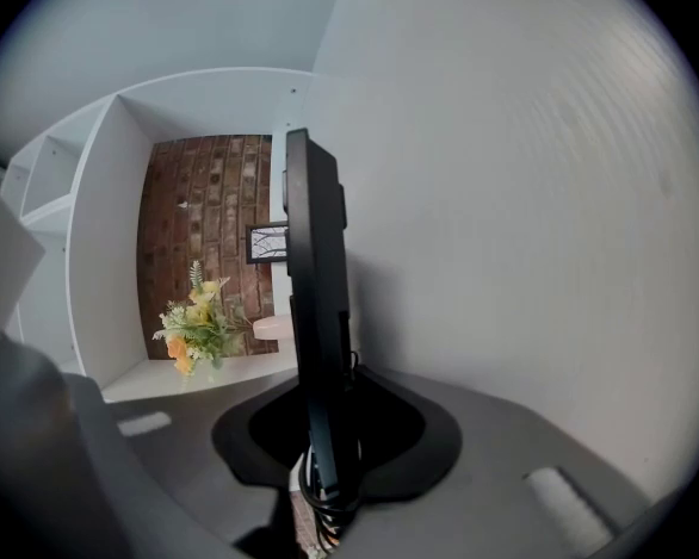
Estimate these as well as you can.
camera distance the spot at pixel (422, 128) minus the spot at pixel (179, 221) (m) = -0.360
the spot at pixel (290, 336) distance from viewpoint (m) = 0.375
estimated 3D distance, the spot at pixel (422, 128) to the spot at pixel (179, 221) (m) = 0.693
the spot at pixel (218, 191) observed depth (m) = 0.479
